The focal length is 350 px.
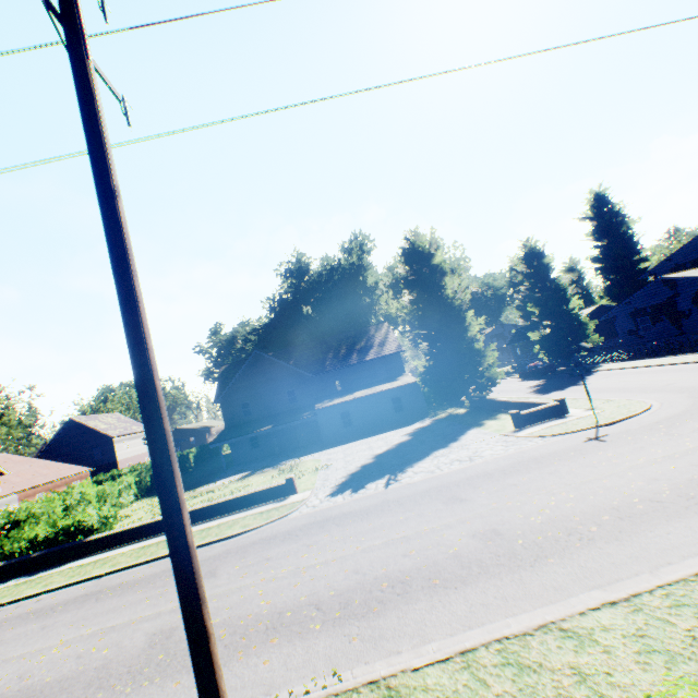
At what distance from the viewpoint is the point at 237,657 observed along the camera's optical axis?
6.66 metres

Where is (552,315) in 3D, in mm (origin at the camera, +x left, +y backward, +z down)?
(-23513, -40344, -3845)

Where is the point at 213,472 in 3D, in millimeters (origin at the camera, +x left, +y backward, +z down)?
(13642, -35062, 12436)

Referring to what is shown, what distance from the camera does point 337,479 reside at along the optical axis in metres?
18.3

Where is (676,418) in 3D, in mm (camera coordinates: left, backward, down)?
(-12340, -13141, 2608)

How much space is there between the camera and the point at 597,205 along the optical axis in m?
57.8

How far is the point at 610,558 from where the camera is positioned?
6.52 m

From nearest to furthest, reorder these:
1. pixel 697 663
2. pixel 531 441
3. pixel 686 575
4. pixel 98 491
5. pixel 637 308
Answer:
pixel 697 663, pixel 686 575, pixel 531 441, pixel 98 491, pixel 637 308

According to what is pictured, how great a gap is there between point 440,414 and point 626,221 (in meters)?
51.7

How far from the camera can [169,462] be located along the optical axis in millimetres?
3213

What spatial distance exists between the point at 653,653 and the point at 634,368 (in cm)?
2980

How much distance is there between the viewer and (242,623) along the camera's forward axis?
25.3 ft

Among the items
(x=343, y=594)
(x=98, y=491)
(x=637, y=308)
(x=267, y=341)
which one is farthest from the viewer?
(x=267, y=341)

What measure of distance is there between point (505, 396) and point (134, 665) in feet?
98.3

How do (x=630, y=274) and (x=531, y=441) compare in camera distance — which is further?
(x=630, y=274)

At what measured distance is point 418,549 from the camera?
8.79m

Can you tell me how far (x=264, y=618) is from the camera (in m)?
7.64

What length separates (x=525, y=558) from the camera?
721 centimetres

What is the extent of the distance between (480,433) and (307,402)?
21.6 meters

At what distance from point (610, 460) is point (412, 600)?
26.7 feet

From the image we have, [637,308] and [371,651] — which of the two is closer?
[371,651]

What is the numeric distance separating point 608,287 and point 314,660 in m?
68.1

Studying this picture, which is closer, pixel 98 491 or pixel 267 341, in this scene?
pixel 98 491
